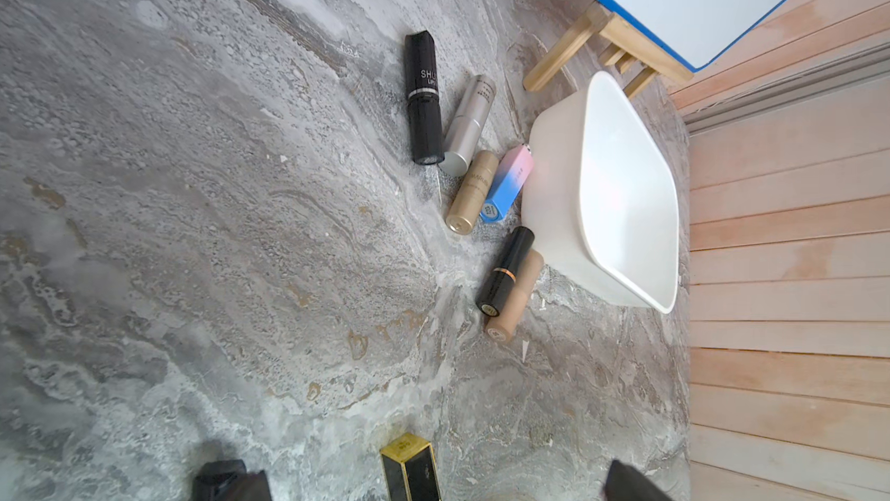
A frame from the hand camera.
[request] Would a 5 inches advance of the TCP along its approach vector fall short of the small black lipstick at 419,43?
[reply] Yes.
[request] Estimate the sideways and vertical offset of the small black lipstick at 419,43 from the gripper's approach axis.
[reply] 0.4 inches to the left / 4.4 inches up.
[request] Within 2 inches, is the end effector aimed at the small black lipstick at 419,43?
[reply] No.
